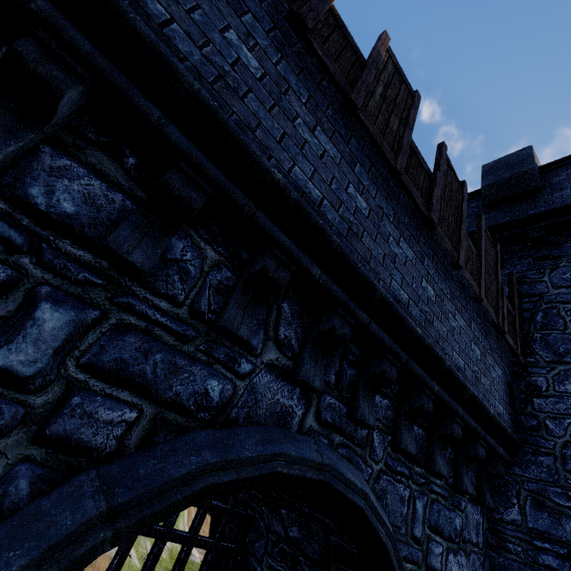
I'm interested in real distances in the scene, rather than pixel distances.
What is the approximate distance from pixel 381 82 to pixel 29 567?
18.3 ft

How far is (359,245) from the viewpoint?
3359 mm

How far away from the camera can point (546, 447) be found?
215 inches

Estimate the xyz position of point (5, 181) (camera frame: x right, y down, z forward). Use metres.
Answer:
(-1.72, -0.64, 1.79)

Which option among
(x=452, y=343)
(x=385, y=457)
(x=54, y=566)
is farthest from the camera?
(x=452, y=343)

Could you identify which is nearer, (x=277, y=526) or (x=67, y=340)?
(x=67, y=340)

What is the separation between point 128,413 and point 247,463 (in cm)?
96

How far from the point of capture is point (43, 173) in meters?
1.92

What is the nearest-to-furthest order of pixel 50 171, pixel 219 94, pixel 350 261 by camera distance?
1. pixel 50 171
2. pixel 219 94
3. pixel 350 261

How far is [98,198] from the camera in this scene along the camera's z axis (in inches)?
83.0

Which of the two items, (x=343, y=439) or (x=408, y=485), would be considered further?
(x=408, y=485)

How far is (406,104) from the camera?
452 centimetres

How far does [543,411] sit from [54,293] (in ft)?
26.6

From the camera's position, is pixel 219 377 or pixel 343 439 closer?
pixel 219 377

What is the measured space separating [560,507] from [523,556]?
103 centimetres

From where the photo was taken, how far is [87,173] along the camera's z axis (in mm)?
2092

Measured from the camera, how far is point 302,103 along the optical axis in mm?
3135

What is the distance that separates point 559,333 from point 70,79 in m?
8.98

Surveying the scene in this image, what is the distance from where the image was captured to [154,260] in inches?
83.1

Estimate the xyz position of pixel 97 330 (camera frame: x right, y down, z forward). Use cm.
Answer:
(-126, 31, 196)

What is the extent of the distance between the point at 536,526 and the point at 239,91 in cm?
788

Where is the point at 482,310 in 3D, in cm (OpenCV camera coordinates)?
(399, 52, 587)

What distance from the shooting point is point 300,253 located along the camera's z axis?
2.75 metres
